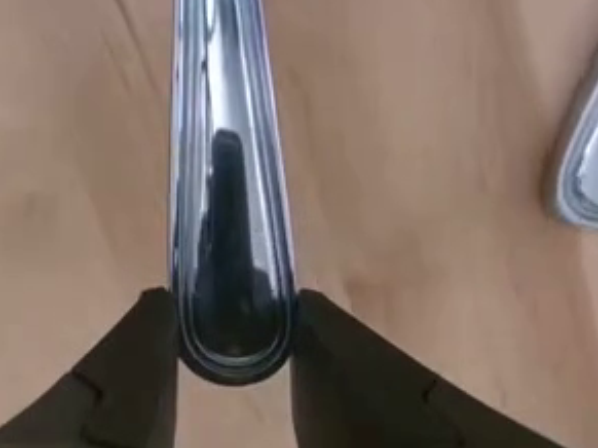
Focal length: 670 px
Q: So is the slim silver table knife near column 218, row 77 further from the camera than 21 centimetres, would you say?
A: no
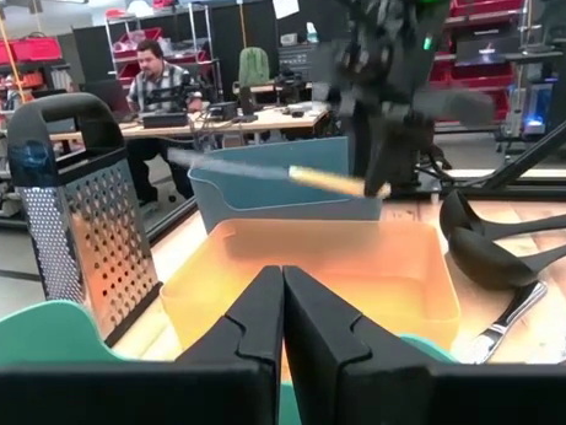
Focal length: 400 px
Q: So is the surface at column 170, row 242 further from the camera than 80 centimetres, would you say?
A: no
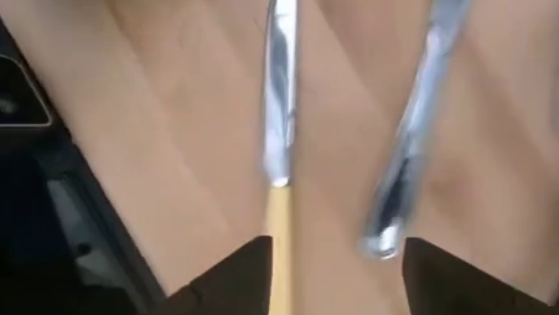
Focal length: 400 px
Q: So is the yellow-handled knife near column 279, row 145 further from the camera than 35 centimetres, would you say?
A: no
